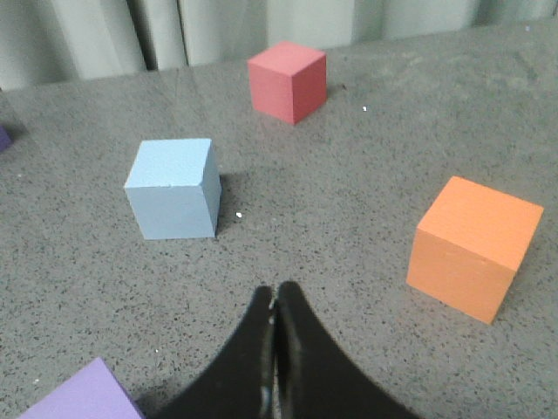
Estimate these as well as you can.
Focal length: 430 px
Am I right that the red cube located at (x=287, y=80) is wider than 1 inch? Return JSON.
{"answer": true}
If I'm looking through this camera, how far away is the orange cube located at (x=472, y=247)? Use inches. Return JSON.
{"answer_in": 10.1}
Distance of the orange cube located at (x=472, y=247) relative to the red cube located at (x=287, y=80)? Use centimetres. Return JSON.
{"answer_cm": 25.5}
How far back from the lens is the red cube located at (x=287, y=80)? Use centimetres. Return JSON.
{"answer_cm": 43.4}
